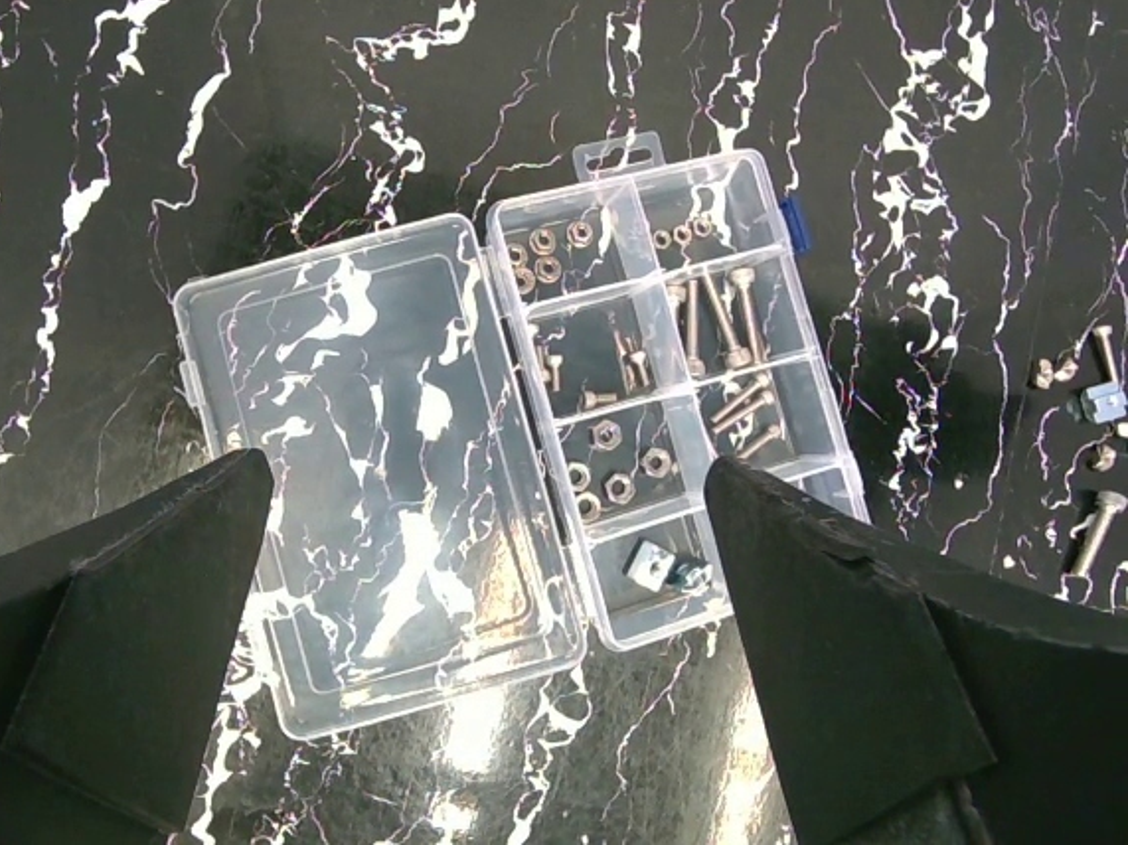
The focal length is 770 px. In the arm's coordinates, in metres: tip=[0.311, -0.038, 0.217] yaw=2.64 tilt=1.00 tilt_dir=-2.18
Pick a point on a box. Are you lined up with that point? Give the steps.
Box: at (427, 391)
Where the gripper would land if lowered vertically: (416, 475)
Offset right in the picture ≈ 0.003 m
Offset up in the picture ≈ 0.038 m
Picture right, in the arm's axes = (cos(yaw), sin(yaw)) = (cos(2.64), sin(2.64)) = (-0.877, 0.481)
Picture up, in the arm's axes = (-sin(yaw), cos(yaw)) = (-0.481, -0.877)
Move = offset right · picture right + offset up · picture up = 0.003 · (-0.877, 0.481) + 0.038 · (-0.481, -0.877) = (-0.021, -0.032) m
Target = tip + move = (0.311, -0.038) + (-0.021, -0.032) = (0.290, -0.070) m
Length of the move = √((-0.021)² + (-0.032)²) = 0.038 m
Lined up (within 0.02 m)? 0.038 ≥ 0.02, so no
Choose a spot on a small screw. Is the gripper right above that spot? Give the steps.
Small screw: at (1085, 557)
Where the gripper would land if lowered vertically: (416, 475)
Offset right in the picture ≈ 0.352 m
Offset up in the picture ≈ -0.039 m
Picture right, in the arm's axes = (cos(yaw), sin(yaw)) = (cos(2.64), sin(2.64)) = (-0.877, 0.481)
Picture up, in the arm's axes = (-sin(yaw), cos(yaw)) = (-0.481, -0.877)
Move = offset right · picture right + offset up · picture up = 0.352 · (-0.877, 0.481) + (-0.039) · (-0.481, -0.877) = (-0.290, 0.204) m
Target = tip + move = (0.311, -0.038) + (-0.290, 0.204) = (0.021, 0.166) m
Length of the move = √((-0.290)² + 0.204²) = 0.355 m
Lined up (within 0.02 m)? 0.355 ≥ 0.02, so no
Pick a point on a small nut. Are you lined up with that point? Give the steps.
Small nut: at (621, 490)
Where the gripper would land if lowered vertically: (416, 475)
Offset right in the picture ≈ 0.096 m
Offset up in the picture ≈ -0.006 m
Picture right, in the arm's axes = (cos(yaw), sin(yaw)) = (cos(2.64), sin(2.64)) = (-0.877, 0.481)
Picture up, in the arm's axes = (-sin(yaw), cos(yaw)) = (-0.481, -0.877)
Move = offset right · picture right + offset up · picture up = 0.096 · (-0.877, 0.481) + (-0.006) · (-0.481, -0.877) = (-0.081, 0.051) m
Target = tip + move = (0.311, -0.038) + (-0.081, 0.051) = (0.230, 0.013) m
Length of the move = √((-0.081)² + 0.051²) = 0.096 m
Lined up (within 0.02 m)? 0.096 ≥ 0.02, so no
